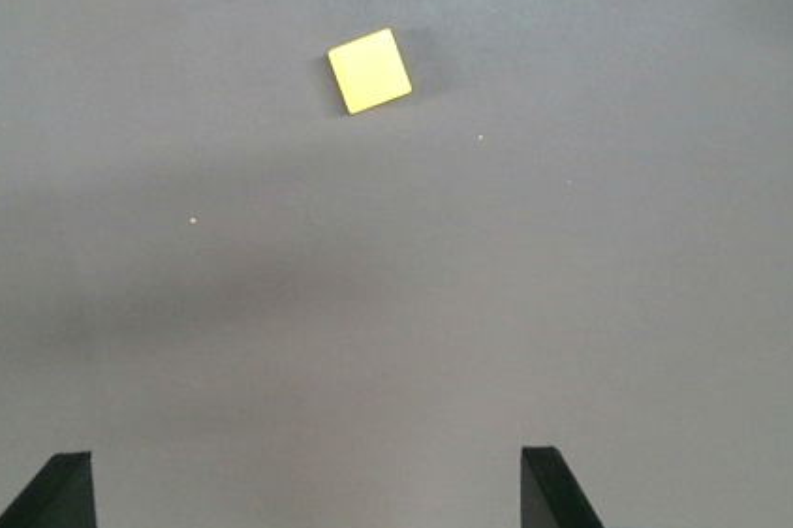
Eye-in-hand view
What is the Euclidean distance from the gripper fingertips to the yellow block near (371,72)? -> 39.5cm
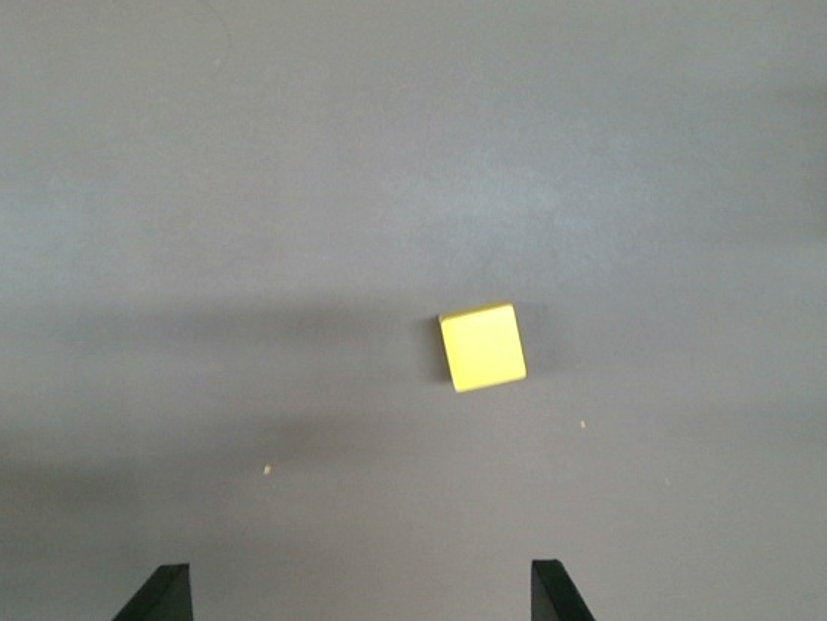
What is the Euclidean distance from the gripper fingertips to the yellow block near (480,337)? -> 23.7cm
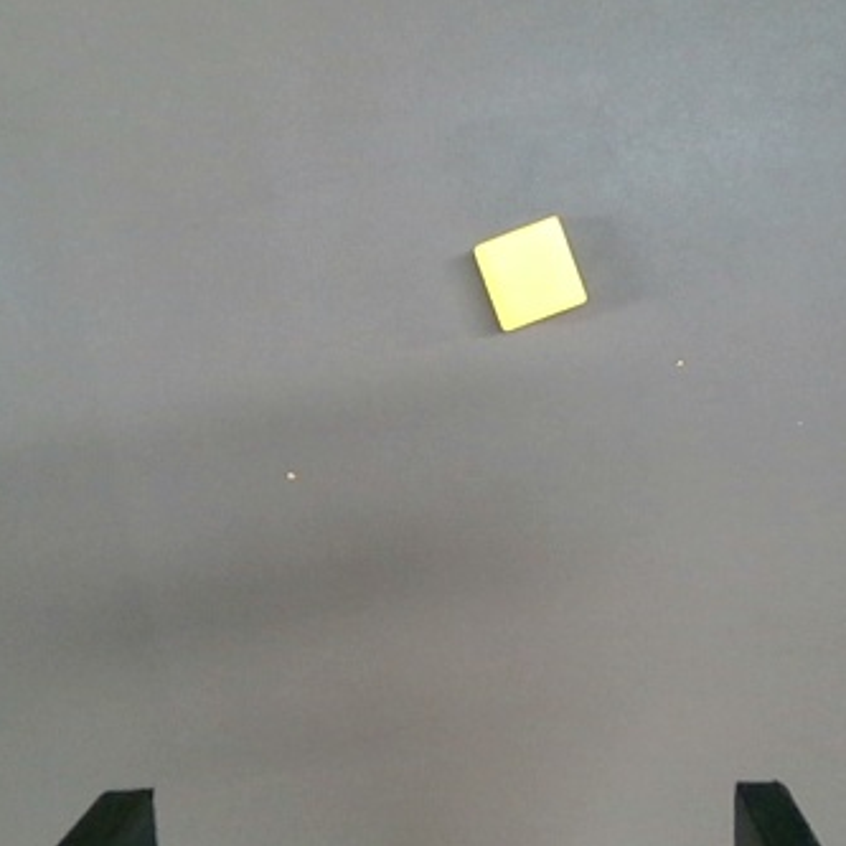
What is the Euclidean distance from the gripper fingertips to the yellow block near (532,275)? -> 39.4cm
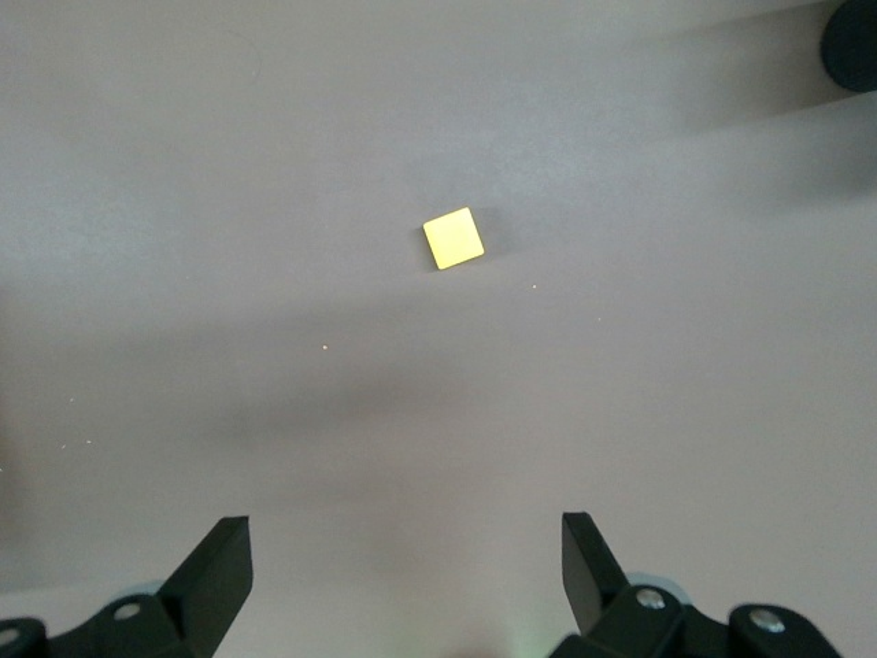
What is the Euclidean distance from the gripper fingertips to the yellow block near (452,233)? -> 39.7cm
